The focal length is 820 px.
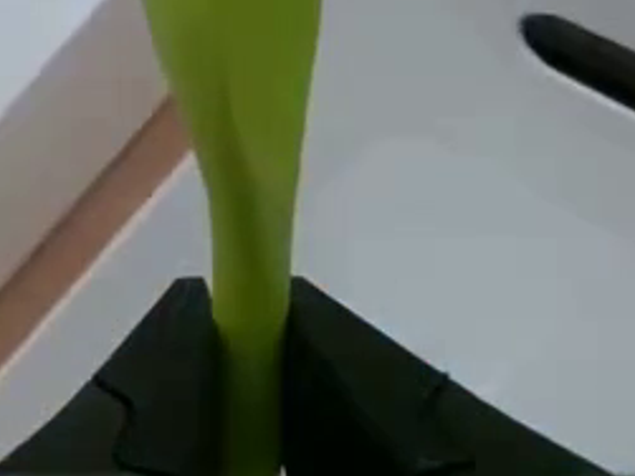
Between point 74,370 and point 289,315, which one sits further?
point 74,370

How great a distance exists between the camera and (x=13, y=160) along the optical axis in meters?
0.191

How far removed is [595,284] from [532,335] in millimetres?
18

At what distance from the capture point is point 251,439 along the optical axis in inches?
3.63

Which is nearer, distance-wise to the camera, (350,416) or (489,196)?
(350,416)

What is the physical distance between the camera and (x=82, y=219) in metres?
0.233

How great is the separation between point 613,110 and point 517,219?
0.048 metres

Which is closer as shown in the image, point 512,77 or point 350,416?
point 350,416

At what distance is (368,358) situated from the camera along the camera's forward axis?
0.268ft

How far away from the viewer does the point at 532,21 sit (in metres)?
0.157

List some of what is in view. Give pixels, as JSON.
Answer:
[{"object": "green utensil", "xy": [226, 16]}]

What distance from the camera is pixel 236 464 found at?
92 mm

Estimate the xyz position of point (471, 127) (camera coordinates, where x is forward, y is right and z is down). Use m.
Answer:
(0.193, 0.033, -0.025)

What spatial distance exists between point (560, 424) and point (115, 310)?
99mm

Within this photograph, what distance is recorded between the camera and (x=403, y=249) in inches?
8.12

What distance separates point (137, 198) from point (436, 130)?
8.7 cm

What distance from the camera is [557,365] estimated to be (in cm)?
19.6

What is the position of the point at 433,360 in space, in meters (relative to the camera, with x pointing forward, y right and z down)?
(0.200, 0.025, 0.028)
